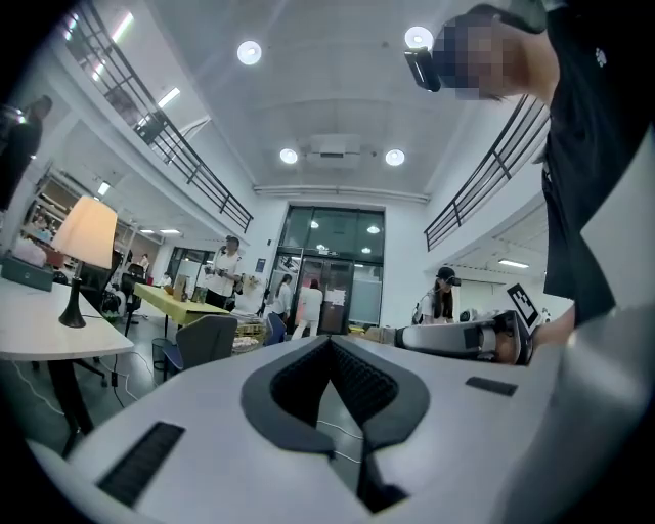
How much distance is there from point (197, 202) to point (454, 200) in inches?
233.36

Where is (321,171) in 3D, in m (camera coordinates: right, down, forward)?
(-0.184, -3.134, 4.942)

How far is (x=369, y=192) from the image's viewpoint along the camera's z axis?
479.4 cm

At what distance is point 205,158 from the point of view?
2.93m

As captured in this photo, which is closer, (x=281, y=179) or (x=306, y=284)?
(x=306, y=284)

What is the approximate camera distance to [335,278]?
4747 millimetres

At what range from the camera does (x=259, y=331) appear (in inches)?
135.57

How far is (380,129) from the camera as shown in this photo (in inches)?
131.87

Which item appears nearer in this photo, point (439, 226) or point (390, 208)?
point (439, 226)

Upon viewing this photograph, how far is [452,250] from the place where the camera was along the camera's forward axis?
3.04 m

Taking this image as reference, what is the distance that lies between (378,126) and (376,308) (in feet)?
16.90

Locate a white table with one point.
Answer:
(41, 339)

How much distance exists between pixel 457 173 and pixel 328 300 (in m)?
4.96

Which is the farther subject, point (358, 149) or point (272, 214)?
point (272, 214)

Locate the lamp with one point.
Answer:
[85, 257]

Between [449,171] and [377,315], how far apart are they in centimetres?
459.5

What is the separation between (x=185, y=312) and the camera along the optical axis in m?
1.01

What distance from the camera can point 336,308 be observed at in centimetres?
446.6

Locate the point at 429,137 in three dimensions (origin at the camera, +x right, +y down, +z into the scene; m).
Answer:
(2.742, -3.335, 3.052)
